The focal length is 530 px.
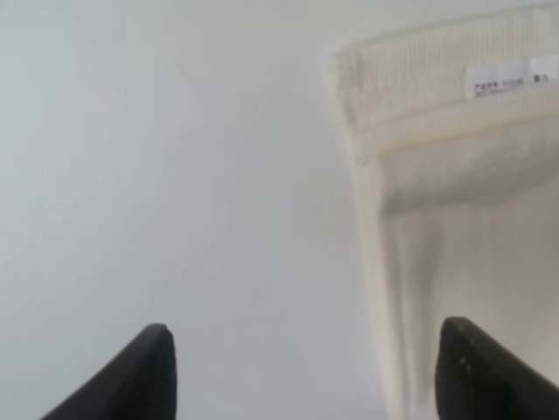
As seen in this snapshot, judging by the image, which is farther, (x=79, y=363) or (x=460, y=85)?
(x=79, y=363)

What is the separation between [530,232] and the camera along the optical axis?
190mm

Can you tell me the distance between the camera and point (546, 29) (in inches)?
6.68

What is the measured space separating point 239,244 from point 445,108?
8.6cm

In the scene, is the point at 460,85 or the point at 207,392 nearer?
the point at 460,85

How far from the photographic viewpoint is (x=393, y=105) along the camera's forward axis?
0.179m

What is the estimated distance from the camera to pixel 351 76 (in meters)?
0.176

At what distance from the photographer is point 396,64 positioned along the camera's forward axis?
17.5 centimetres

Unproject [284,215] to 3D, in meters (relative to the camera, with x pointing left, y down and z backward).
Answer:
(-0.002, 0.003, -0.192)

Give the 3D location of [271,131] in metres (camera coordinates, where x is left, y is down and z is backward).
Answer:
(0.003, -0.026, -0.182)

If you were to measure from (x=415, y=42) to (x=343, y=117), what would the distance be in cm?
3.3

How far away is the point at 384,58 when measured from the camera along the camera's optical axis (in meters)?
0.174

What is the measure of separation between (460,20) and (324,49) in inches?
1.72

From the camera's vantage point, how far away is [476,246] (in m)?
0.193

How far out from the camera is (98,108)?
18.4 cm

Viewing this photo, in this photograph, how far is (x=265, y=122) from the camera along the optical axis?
0.181m

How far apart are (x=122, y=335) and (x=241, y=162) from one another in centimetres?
8.6

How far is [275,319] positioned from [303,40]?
0.103 m

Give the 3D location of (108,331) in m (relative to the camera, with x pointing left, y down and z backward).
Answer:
(0.067, 0.049, -0.212)

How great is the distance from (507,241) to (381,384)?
0.073 meters
